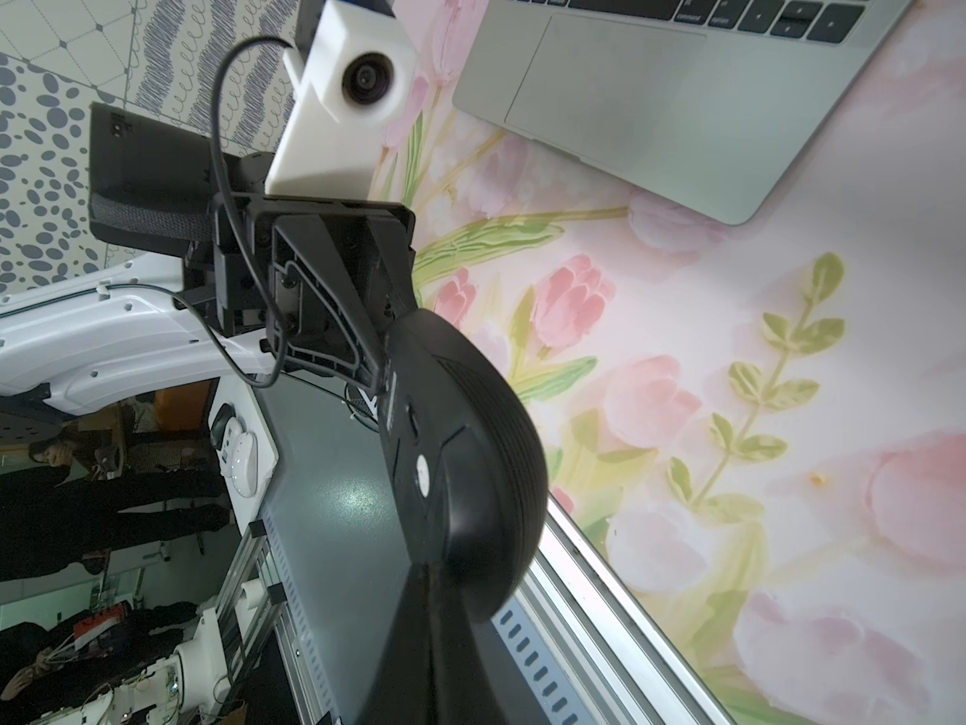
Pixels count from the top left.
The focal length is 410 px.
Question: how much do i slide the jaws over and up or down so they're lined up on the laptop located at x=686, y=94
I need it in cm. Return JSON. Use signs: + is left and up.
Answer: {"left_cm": -17.2, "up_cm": 11.2}

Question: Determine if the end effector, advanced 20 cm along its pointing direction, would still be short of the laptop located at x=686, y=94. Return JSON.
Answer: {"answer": true}

